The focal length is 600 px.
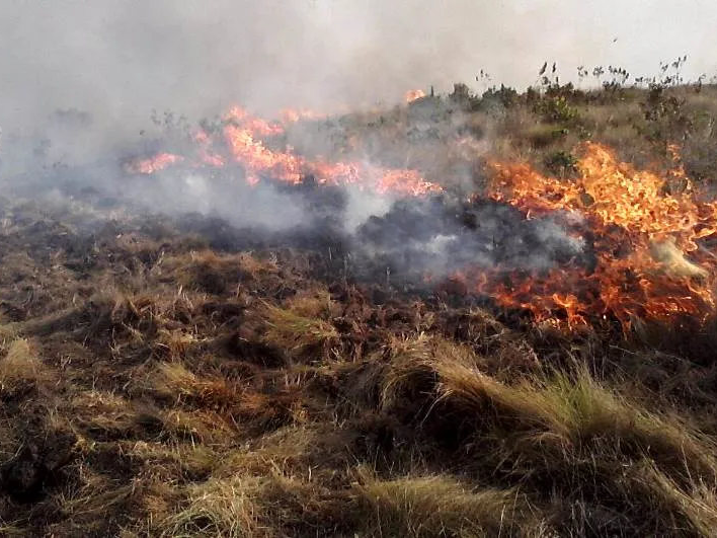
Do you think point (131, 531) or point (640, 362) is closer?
point (131, 531)

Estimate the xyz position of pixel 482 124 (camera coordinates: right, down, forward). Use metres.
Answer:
(2.20, -2.57, 10.78)

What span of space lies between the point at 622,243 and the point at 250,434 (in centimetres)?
375

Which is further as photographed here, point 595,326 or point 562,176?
point 562,176

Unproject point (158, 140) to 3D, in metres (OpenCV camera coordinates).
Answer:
(-4.21, -2.70, 12.49)

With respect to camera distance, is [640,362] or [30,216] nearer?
[640,362]

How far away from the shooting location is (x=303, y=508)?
3.00 meters

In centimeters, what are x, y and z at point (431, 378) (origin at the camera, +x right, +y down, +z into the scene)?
(46, 70, 385)

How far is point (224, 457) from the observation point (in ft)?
11.3

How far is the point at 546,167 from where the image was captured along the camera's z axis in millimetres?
8130

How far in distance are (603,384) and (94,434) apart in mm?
3201

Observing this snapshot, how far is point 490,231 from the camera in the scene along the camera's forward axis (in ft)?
20.7

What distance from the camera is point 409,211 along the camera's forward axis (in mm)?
7025

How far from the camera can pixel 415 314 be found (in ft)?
17.0

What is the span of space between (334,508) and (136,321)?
3.02 m

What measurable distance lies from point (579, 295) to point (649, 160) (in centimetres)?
392

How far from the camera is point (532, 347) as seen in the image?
4.51 meters

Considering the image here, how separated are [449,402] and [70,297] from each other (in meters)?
4.42

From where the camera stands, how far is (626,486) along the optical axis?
2869 millimetres

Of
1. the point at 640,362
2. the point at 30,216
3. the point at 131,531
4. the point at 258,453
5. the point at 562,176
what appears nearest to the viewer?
the point at 131,531

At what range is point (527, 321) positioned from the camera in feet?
16.0

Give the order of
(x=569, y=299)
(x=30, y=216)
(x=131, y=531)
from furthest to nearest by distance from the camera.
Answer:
(x=30, y=216), (x=569, y=299), (x=131, y=531)

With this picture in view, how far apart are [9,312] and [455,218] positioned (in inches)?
188
